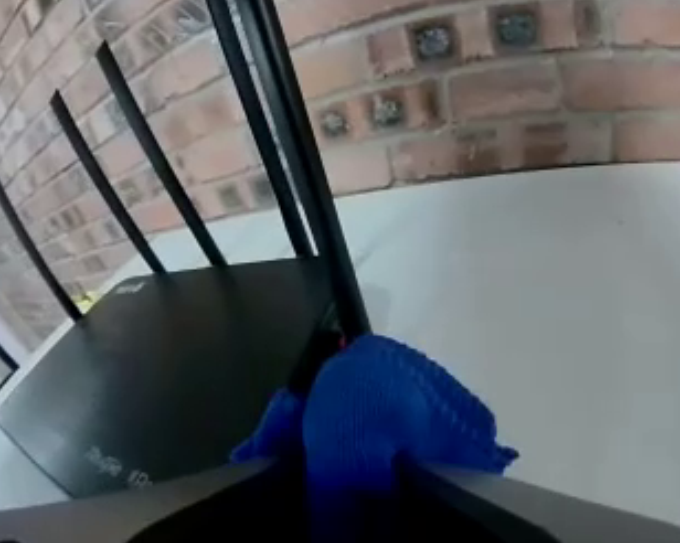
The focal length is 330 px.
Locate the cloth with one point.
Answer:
(389, 424)

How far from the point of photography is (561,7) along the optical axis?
0.756ft

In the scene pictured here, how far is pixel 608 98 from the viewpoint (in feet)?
0.86

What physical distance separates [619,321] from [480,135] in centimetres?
25.0

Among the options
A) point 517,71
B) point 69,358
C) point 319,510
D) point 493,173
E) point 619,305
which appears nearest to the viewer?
point 319,510

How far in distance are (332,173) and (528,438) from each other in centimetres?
36.3

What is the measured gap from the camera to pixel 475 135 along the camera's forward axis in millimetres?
333

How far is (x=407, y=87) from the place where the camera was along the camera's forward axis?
1.070ft

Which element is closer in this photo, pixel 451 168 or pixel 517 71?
pixel 517 71

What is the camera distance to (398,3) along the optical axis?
278 mm

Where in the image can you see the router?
[168, 376]

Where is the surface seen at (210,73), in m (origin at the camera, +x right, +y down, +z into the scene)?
(-0.164, -0.251, 0.377)

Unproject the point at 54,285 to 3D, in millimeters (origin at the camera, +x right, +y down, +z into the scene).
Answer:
(-262, 11, 254)

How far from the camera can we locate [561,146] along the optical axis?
1.006 ft

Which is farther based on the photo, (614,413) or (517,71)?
(517,71)

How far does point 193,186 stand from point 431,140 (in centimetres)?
36.2

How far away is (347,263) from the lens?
0.14 m

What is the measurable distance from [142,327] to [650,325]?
31.8 cm

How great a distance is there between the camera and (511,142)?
0.32m
